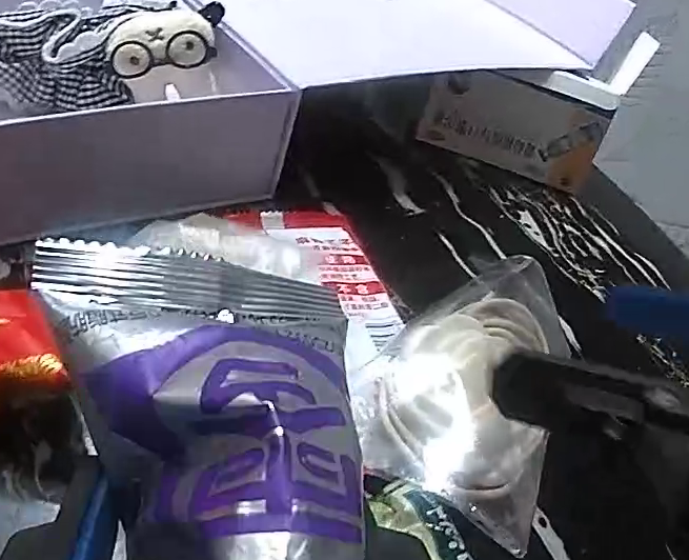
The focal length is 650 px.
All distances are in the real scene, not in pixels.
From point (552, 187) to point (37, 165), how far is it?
1.045 feet

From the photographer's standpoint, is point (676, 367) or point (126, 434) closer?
point (126, 434)

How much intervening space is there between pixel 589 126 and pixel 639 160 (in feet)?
1.053

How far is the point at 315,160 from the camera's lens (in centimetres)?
34.6

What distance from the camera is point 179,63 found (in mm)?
278

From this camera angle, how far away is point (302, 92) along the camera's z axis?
27.3 cm

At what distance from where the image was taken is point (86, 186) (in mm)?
240

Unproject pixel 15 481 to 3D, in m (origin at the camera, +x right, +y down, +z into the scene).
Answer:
(-0.096, 0.061, 0.168)

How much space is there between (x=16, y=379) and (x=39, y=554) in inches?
3.46

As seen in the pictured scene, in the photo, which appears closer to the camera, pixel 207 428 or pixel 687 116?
pixel 207 428

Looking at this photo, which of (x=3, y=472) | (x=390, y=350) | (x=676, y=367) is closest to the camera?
(x=3, y=472)

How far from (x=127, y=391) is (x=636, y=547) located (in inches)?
8.46

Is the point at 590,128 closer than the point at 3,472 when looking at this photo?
No

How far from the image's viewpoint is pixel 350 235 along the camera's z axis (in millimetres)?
295

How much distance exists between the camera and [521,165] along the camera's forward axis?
1.319ft

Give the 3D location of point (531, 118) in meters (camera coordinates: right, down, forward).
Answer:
(0.119, -0.099, 0.382)

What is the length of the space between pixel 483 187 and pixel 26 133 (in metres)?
0.261

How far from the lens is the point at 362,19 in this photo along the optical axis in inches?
13.40

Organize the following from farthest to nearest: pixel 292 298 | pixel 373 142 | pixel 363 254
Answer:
pixel 373 142
pixel 363 254
pixel 292 298

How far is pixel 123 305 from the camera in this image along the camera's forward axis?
0.103 metres

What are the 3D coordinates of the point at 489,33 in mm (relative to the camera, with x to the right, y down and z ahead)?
(95, -151, 376)

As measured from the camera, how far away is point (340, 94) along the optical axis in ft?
1.377

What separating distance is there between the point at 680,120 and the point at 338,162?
1.561ft
